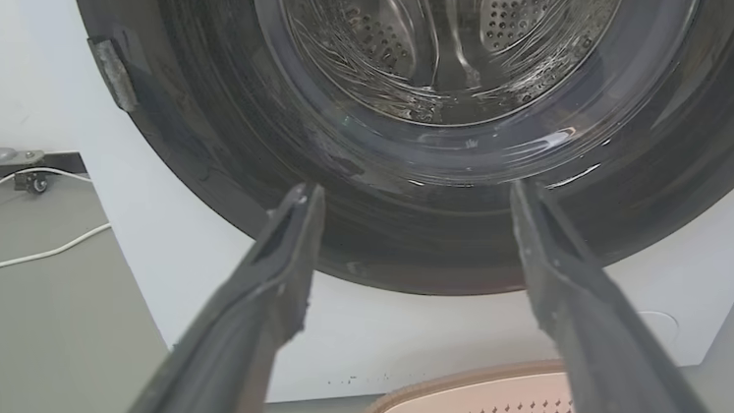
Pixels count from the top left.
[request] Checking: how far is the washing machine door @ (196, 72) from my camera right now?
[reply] The camera is 33.4 cm from the washing machine door @ (196, 72).
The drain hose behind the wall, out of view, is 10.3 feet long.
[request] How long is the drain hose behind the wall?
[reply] The drain hose is 10.3 feet long.
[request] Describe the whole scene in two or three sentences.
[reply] A white front-loading washing machine with a dark round door fills most of the view, and its metal drum shows through the glass. Two grey gripper fingers reach in from the bottom of the frame. Part of a pinkish, perforated item is at the bottom edge, and a white cable runs along the left side.
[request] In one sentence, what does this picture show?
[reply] It shows a gripper's two fingers in front of the round door of a white front-loading washing machine.
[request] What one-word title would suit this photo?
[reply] Laundry
